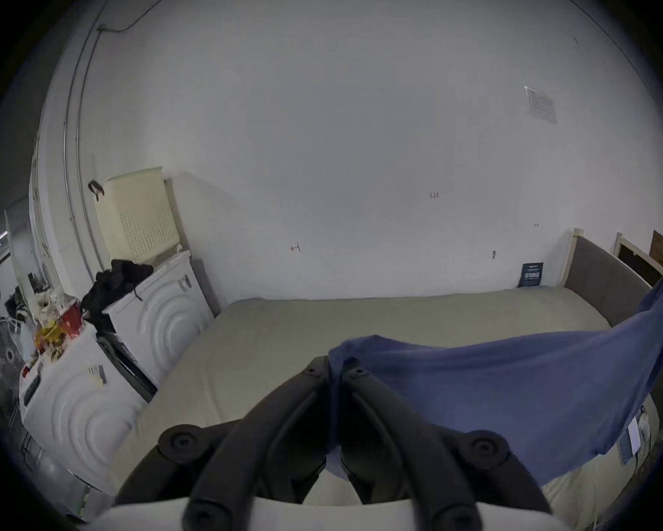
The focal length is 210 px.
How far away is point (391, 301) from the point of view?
3.124ft

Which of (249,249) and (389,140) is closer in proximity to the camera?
(389,140)

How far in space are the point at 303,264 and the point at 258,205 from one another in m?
0.361

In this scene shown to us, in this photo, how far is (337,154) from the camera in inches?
30.89

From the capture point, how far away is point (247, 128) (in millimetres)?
779

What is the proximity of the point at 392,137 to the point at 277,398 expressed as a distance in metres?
0.900

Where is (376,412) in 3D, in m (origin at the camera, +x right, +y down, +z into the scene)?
(0.016, 0.054, 0.063)

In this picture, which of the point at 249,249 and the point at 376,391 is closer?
the point at 376,391

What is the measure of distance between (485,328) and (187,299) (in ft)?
4.595

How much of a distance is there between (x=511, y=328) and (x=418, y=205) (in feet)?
2.129

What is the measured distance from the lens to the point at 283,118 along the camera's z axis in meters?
0.744

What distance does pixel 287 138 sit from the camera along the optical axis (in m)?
0.782

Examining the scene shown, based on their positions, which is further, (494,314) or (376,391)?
(494,314)

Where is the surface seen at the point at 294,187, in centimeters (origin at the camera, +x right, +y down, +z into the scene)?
(-16.2, -34.2, 87.1)

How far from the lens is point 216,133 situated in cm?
80.1

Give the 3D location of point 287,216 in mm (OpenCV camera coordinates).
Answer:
(-204, -225, 935)

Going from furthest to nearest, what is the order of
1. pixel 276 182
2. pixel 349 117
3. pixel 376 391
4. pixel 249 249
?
pixel 249 249 → pixel 276 182 → pixel 349 117 → pixel 376 391

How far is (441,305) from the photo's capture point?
856 millimetres

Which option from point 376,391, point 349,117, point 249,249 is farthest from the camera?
point 249,249

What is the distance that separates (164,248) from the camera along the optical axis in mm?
878

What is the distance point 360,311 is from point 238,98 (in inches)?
45.22

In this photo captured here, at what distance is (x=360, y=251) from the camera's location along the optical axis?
3.112 feet

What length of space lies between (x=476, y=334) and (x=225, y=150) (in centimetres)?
135.0
